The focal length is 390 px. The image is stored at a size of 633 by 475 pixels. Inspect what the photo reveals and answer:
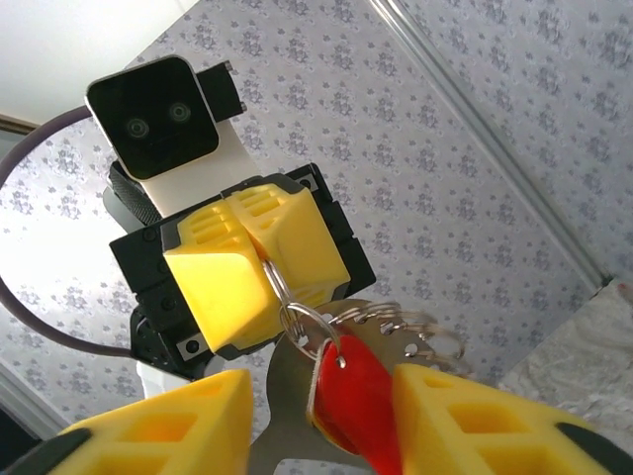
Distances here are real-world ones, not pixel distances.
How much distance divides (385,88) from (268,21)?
0.838ft

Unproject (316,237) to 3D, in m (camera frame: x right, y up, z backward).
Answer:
(-0.001, 0.000, -0.119)

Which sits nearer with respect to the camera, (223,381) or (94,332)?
(223,381)

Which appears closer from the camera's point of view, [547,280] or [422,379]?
[422,379]

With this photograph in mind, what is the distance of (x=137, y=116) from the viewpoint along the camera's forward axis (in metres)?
0.157

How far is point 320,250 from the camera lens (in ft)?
0.388

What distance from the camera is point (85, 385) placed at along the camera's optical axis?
765 mm

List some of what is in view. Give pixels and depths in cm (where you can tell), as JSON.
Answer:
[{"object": "red key", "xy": [355, 397], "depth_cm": 9.4}, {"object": "keyring", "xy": [305, 328]}]

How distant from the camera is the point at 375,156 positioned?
0.767 m

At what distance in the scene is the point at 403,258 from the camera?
0.791 meters

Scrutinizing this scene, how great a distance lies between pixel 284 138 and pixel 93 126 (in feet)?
1.174

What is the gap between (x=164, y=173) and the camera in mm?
169

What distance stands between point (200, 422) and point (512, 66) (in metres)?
0.690

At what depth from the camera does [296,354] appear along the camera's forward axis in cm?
11.2

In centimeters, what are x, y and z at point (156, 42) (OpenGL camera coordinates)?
(-30.0, 36.5, -71.2)

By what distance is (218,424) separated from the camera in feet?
0.218

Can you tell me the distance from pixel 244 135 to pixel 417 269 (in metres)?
0.438

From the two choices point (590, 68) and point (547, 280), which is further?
point (547, 280)
